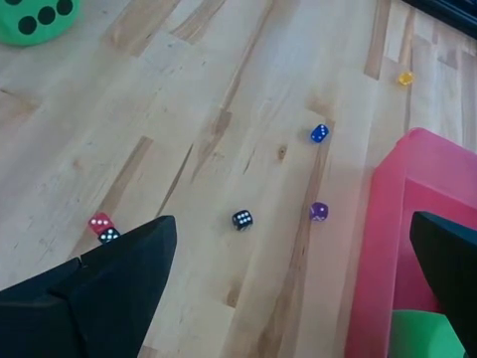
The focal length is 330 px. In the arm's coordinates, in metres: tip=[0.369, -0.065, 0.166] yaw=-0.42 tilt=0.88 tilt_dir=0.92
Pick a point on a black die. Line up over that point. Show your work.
Black die: at (242, 218)
Spot straight below the gripper: (225, 301)
Offset right in the image ≈ 0.009 m
Offset up in the image ≈ 0.066 m
Image right, in the arm's axes = (cos(yaw), sin(yaw)) = (cos(-0.42), sin(-0.42)) = (0.913, -0.408)
Image up, in the arm's axes = (-sin(yaw), cos(yaw)) = (0.408, 0.913)
Move = offset right × image right + offset up × image up = 0.009 × (0.913, -0.408) + 0.066 × (0.408, 0.913) = (0.035, 0.057) m
Goal = tip + move = (0.369, -0.065) + (0.035, 0.057) = (0.404, -0.008) m
Distance to move = √(0.035² + 0.057²) = 0.067 m
Lined up before moving (within 0.02 m)? 0.067 ≥ 0.02, so no
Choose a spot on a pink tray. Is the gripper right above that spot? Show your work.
Pink tray: at (432, 178)
Spot straight below the gripper: (225, 301)
Offset right in the image ≈ 0.218 m
Offset up in the image ≈ 0.133 m
Image right, in the arm's axes = (cos(yaw), sin(yaw)) = (cos(-0.42), sin(-0.42)) = (0.913, -0.408)
Image up, in the arm's axes = (-sin(yaw), cos(yaw)) = (0.408, 0.913)
Move = offset right × image right + offset up × image up = 0.218 × (0.913, -0.408) + 0.133 × (0.408, 0.913) = (0.253, 0.032) m
Goal = tip + move = (0.369, -0.065) + (0.253, 0.032) = (0.622, -0.033) m
Distance to move = √(0.253² + 0.032²) = 0.255 m
Lined up (within 0.02 m)? 0.255 ≥ 0.02, so no
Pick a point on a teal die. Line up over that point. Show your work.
Teal die: at (24, 23)
Spot straight below the gripper: (225, 301)
Offset right in the image ≈ -0.190 m
Offset up in the image ≈ 0.208 m
Image right, in the arm's axes = (cos(yaw), sin(yaw)) = (cos(-0.42), sin(-0.42)) = (0.913, -0.408)
Image up, in the arm's axes = (-sin(yaw), cos(yaw)) = (0.408, 0.913)
Move = offset right × image right + offset up × image up = -0.190 × (0.913, -0.408) + 0.208 × (0.408, 0.913) = (-0.089, 0.267) m
Goal = tip + move = (0.369, -0.065) + (-0.089, 0.267) = (0.280, 0.202) m
Distance to move = √((-0.089)² + 0.267²) = 0.281 m
Lined up before moving (within 0.02 m)? 0.281 ≥ 0.02, so no
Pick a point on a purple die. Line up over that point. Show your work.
Purple die: at (319, 210)
Spot straight below the gripper: (225, 301)
Offset right in the image ≈ 0.081 m
Offset up in the image ≈ 0.082 m
Image right, in the arm's axes = (cos(yaw), sin(yaw)) = (cos(-0.42), sin(-0.42)) = (0.913, -0.408)
Image up, in the arm's axes = (-sin(yaw), cos(yaw)) = (0.408, 0.913)
Move = offset right × image right + offset up × image up = 0.081 × (0.913, -0.408) + 0.082 × (0.408, 0.913) = (0.107, 0.042) m
Goal = tip + move = (0.369, -0.065) + (0.107, 0.042) = (0.476, -0.023) m
Distance to move = √(0.107² + 0.042²) = 0.115 m
Lined up before moving (within 0.02 m)? 0.115 ≥ 0.02, so no
